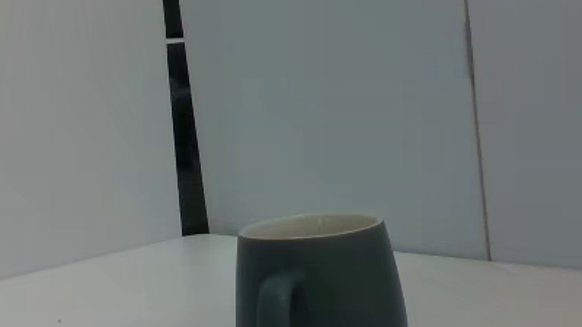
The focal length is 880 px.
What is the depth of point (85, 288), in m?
0.806
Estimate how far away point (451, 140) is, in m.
0.755
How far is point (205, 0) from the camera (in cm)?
99.0
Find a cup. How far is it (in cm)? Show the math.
Pixel: (320, 319)
Edges: (237, 315), (403, 305)
Apparent size = sqrt((403 - 237)^2 + (315 - 305)^2) = 166 px
True size: about 8.9 cm
Depth = focal length * true size / apparent size = 880 * 8.9 / 166 = 47.2 cm
